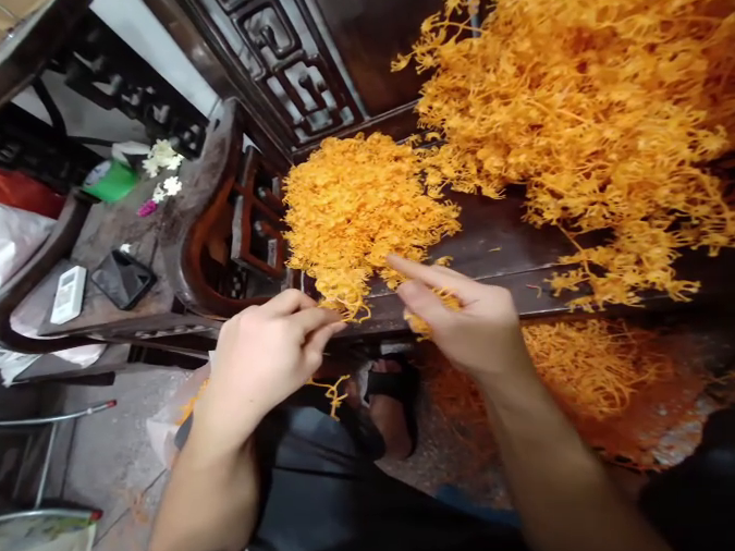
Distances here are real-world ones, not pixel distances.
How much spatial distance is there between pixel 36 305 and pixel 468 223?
78.9 centimetres

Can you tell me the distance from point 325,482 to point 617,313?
563 mm

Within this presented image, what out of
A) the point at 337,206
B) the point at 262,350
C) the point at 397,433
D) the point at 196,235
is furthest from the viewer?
the point at 397,433

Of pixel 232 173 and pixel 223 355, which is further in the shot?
pixel 232 173

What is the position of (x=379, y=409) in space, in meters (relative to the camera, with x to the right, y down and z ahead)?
(0.022, 0.343, 0.651)

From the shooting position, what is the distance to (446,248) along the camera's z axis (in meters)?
0.531

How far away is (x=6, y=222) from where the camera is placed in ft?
1.755

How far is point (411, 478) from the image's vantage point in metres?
0.661

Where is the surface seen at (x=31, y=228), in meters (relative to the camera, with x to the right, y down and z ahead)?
(-0.650, -0.125, 0.577)

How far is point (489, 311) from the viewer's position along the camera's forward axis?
0.259 metres

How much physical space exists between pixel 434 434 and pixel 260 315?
633 millimetres

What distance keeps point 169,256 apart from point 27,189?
26.61 inches

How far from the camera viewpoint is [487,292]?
0.871 ft

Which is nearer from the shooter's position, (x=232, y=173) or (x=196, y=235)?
(x=196, y=235)

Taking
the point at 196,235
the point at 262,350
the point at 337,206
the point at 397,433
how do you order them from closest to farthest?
the point at 262,350
the point at 196,235
the point at 337,206
the point at 397,433

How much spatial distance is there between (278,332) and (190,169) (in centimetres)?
50.1

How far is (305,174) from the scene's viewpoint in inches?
21.24

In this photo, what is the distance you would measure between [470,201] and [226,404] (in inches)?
19.44

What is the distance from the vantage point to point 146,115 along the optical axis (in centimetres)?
48.3

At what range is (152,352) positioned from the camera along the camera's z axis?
71.3 centimetres

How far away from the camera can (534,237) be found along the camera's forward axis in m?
0.525

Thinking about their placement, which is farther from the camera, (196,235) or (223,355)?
(196,235)

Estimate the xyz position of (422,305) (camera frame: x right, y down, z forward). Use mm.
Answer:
(38, 29, 255)
